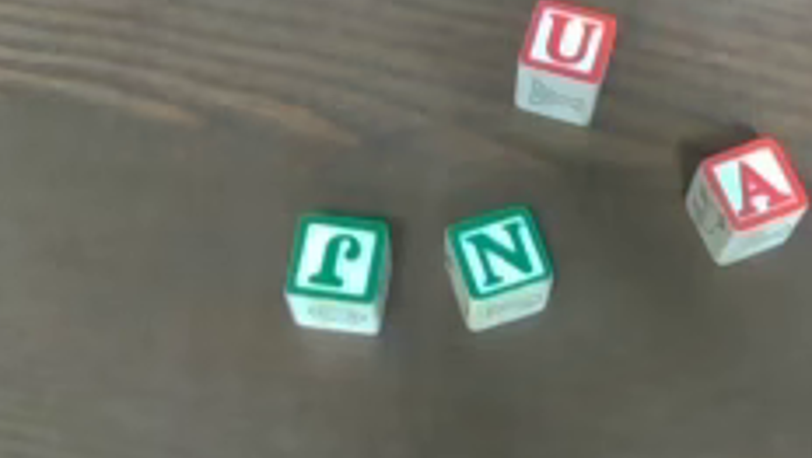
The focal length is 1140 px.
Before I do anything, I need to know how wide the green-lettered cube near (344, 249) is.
3.1 cm
